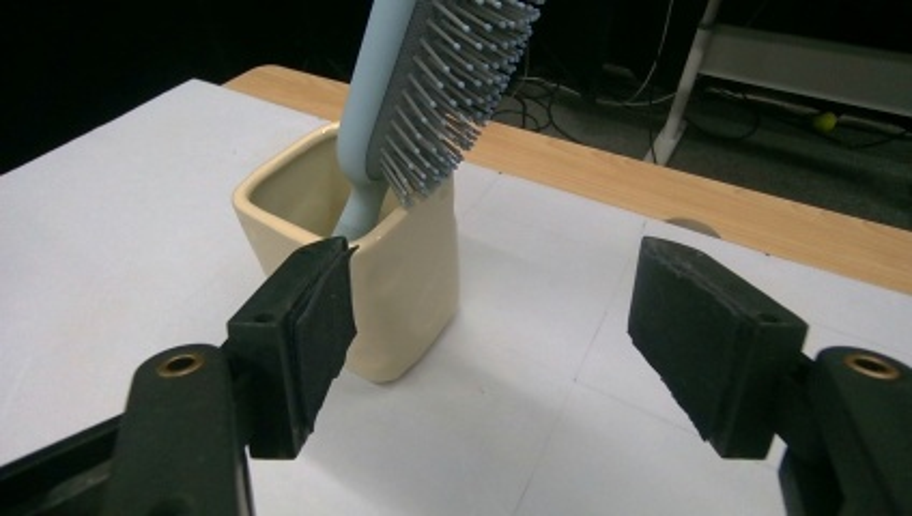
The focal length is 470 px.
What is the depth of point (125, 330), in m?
0.291
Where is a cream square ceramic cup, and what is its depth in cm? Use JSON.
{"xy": [293, 194], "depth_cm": 23.7}
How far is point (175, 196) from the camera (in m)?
0.384
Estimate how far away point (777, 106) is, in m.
1.706
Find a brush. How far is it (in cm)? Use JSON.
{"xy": [442, 46], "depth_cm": 15.4}
